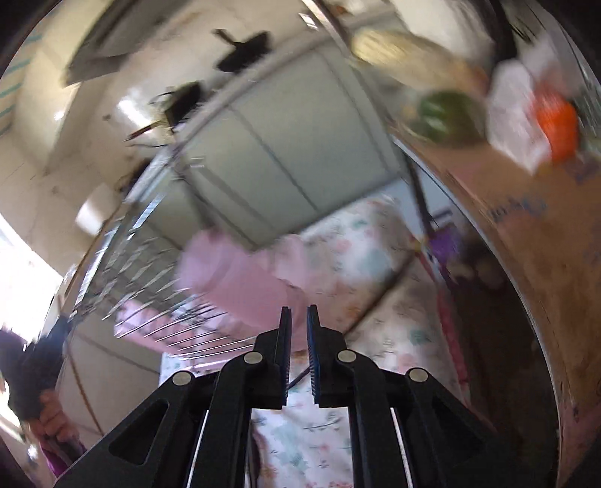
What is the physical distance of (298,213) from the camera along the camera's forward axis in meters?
1.14

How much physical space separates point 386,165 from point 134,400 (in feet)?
4.93

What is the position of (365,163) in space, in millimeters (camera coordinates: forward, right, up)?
(944, 297, 410)

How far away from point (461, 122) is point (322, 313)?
1.069 feet

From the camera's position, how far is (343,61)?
1.992ft

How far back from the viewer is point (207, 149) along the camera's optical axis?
841 millimetres

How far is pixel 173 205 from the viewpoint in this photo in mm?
1021

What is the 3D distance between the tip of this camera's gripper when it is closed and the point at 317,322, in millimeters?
27

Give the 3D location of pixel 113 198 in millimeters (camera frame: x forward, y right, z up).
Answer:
(1046, -1134, 351)

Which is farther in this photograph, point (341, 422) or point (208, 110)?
point (208, 110)

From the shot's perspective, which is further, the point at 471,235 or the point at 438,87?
the point at 471,235

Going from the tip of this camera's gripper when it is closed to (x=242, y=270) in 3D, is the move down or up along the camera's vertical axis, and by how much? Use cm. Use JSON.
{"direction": "up", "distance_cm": 2.5}

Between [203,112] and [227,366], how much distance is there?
3.075 feet

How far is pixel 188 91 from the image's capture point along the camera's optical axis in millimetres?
826

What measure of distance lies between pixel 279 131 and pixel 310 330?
35.17 inches

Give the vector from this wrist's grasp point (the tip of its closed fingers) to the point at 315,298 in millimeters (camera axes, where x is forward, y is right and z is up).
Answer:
(166, 20, -19)

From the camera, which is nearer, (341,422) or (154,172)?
(341,422)

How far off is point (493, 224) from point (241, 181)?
3.167 feet

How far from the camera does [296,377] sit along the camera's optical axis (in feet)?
0.81

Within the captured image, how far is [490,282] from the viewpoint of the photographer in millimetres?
419

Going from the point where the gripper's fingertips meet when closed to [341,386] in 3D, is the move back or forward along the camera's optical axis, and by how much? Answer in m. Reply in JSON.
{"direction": "back", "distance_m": 0.060}

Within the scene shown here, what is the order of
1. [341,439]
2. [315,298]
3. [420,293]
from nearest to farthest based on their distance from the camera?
1. [341,439]
2. [420,293]
3. [315,298]

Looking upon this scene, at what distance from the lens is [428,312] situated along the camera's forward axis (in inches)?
7.96

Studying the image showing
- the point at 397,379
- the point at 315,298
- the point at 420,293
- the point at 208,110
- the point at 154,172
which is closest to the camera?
the point at 397,379

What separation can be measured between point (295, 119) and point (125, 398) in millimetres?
1303

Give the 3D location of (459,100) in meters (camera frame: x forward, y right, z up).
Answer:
(0.205, 0.221, 0.213)

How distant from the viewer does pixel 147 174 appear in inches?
34.20
